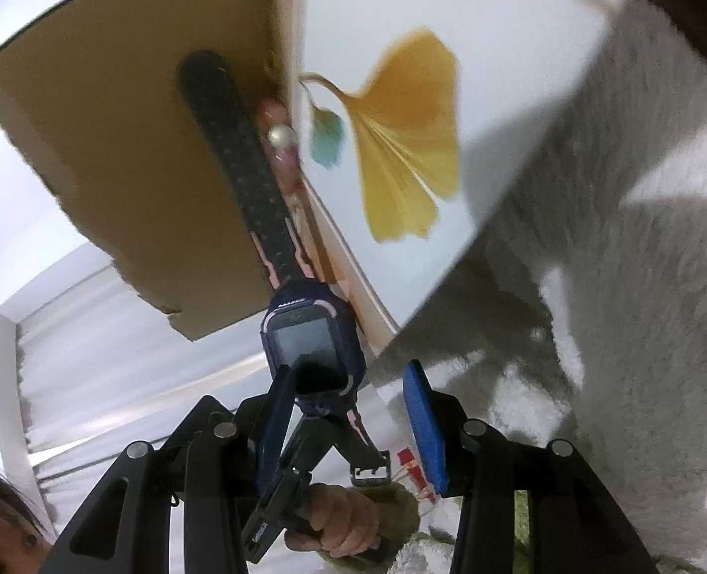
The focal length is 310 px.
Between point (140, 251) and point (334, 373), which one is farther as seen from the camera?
point (140, 251)

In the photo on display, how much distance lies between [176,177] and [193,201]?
0.024 m

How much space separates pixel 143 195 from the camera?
0.141 meters

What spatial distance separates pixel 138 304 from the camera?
142.2 cm

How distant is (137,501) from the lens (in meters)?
0.043

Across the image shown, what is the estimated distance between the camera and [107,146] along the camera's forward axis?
0.103m

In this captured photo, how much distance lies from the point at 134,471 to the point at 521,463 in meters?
0.099

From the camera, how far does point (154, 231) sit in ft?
0.546

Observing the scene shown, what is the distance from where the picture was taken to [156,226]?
165mm

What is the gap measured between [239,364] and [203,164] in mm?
1363

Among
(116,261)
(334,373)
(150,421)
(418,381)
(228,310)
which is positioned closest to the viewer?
(418,381)

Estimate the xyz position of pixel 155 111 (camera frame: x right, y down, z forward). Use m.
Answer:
(-0.094, -0.086, 0.107)

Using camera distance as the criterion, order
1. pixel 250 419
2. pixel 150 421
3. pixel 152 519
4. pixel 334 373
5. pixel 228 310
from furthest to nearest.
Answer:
1. pixel 150 421
2. pixel 228 310
3. pixel 334 373
4. pixel 250 419
5. pixel 152 519

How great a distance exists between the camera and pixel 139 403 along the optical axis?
1.213 m

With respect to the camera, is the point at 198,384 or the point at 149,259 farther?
the point at 198,384

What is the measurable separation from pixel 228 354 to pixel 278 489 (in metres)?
1.373

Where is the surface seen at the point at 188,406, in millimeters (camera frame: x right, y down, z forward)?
(-794, 571, 1247)

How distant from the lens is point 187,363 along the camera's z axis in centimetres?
133.0

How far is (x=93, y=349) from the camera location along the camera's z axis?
1.273m

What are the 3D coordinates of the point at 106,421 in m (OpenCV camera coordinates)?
(-1.330, 0.716, 1.136)

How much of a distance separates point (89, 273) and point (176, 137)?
2.030 m

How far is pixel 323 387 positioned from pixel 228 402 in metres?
1.382

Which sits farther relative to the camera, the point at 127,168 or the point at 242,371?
the point at 242,371
